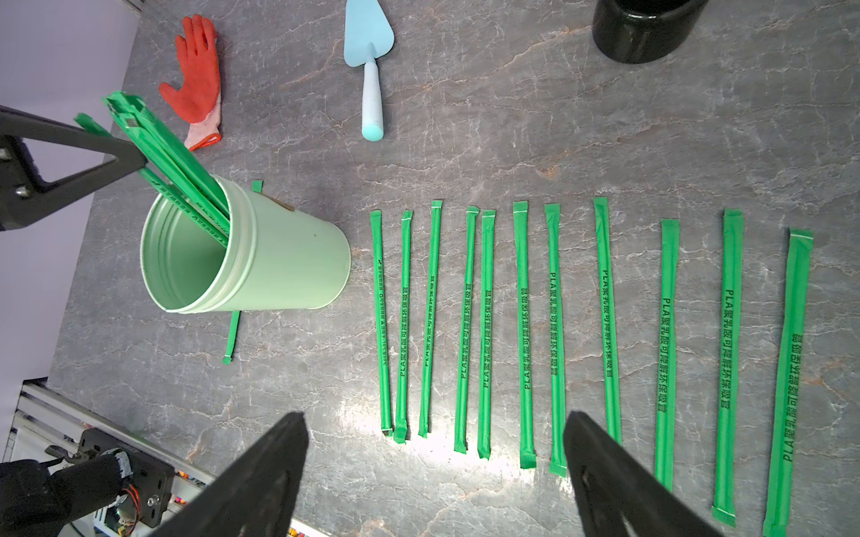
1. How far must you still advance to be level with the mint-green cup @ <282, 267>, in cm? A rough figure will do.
approximately 19 cm
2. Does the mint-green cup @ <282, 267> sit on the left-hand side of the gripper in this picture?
yes
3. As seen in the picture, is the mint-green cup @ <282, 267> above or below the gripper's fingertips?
above
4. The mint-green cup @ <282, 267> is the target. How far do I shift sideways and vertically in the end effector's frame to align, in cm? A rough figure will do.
14 cm left, 4 cm down
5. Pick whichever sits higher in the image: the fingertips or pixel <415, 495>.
the fingertips
